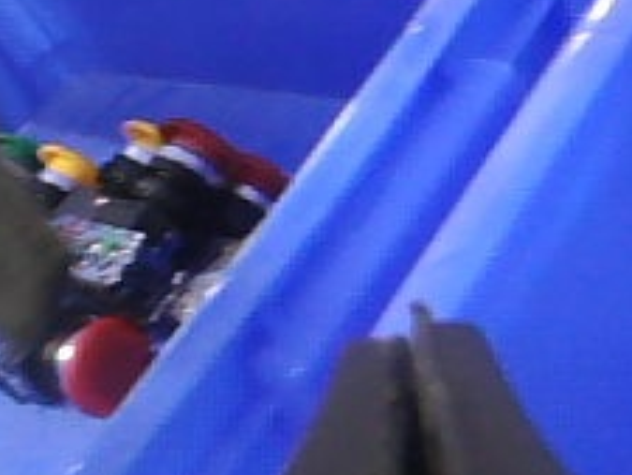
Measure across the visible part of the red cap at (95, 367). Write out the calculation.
Real size: about 3.7 cm
Edge pixels: (70, 402), (130, 321)
Size in the image = sqrt((130 - 70)^2 + (402 - 321)^2) = 101 px
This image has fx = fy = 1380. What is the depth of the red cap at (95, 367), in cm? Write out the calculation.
Distance = focal length * real size / size in the image = 1380 * 3.7 / 101 = 50.6 cm
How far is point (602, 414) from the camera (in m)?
0.31
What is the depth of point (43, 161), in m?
0.65
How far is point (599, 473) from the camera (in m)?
0.31
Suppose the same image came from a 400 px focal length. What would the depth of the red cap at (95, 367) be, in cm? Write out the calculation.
Distance = focal length * real size / size in the image = 400 * 3.7 / 101 = 14.7 cm
